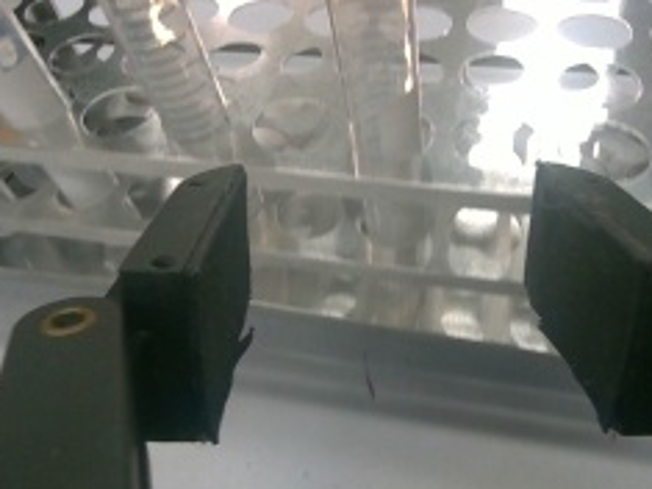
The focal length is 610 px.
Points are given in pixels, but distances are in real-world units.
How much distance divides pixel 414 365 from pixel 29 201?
126 millimetres

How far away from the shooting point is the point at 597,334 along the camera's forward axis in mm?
83

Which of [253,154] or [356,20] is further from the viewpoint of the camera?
[253,154]

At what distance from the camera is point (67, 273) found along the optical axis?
0.205m

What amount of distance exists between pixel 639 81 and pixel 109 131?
130mm

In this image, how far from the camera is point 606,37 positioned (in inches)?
5.96

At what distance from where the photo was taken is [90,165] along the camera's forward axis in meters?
0.150

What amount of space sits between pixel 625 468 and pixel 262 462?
99 millimetres

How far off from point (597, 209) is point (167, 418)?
66 mm

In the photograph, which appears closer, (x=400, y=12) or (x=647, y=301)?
(x=647, y=301)

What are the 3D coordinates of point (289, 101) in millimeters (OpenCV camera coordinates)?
(-9, -36, 149)

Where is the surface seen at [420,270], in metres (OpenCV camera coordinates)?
(0.024, 0.007, 0.154)

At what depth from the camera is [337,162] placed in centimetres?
13.8

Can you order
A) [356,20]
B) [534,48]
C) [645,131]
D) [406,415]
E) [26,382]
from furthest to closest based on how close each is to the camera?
[406,415] → [534,48] → [645,131] → [356,20] → [26,382]

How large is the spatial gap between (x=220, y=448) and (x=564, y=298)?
12.0 cm

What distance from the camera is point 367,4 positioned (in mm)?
105

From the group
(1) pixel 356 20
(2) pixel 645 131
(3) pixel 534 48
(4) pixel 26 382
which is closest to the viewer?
(4) pixel 26 382

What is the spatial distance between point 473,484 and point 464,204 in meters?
0.081

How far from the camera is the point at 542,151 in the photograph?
0.430 ft

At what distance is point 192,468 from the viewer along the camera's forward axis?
17.4 centimetres

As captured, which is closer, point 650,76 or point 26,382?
point 26,382

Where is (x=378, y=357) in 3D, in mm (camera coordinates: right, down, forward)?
(17, 35, 189)

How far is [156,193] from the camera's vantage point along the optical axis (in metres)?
0.180
